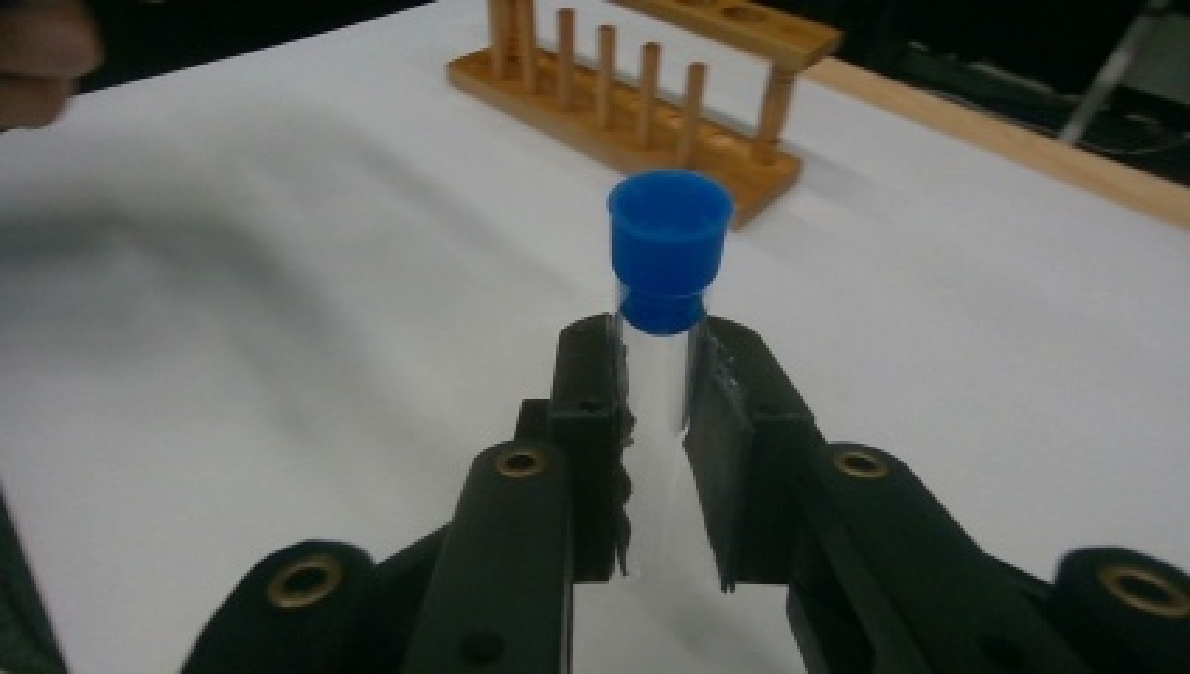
A gripper closing on the blue cap needs an opening of about 0.012m.
A ruler laid along the blue cap would read about 0.021m.
Straight-line distance, the wooden tube rack located at (646, 77) to the blue cap located at (669, 240): 0.279m.
The camera is separated from the blue cap by 0.068m.
